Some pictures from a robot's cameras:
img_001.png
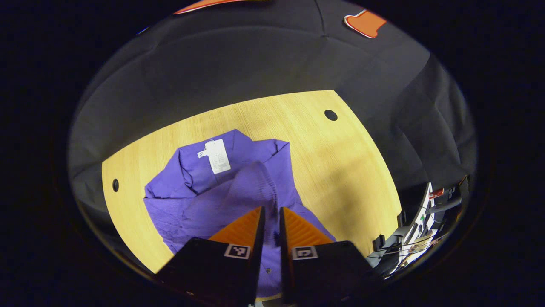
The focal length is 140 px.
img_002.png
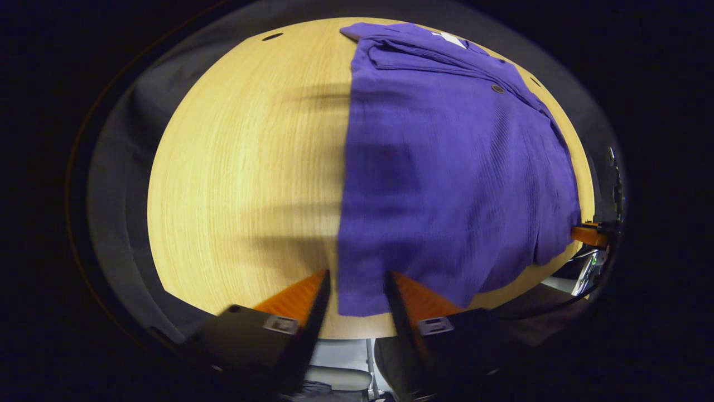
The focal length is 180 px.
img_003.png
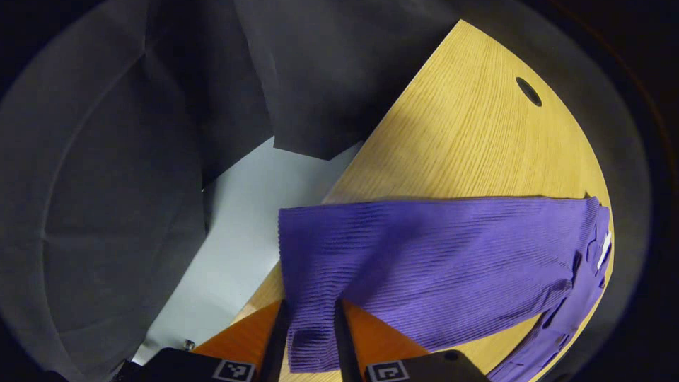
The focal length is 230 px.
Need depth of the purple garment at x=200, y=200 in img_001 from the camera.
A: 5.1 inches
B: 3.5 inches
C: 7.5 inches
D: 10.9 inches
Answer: D
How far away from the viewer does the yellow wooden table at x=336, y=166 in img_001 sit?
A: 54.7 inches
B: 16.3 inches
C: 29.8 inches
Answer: B
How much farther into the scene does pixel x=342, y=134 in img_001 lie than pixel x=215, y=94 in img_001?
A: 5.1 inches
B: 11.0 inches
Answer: A
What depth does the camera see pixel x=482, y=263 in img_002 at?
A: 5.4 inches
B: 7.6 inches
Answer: A
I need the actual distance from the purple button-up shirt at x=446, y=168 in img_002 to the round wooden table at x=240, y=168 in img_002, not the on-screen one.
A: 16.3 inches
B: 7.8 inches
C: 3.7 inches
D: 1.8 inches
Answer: B
